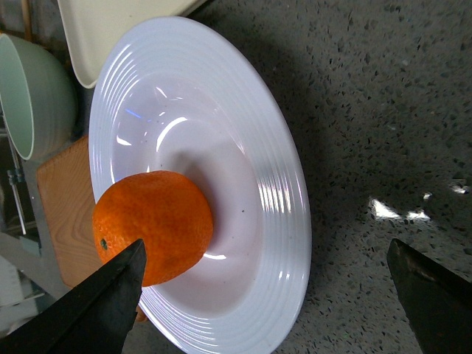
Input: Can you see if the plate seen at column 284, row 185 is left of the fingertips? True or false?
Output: false
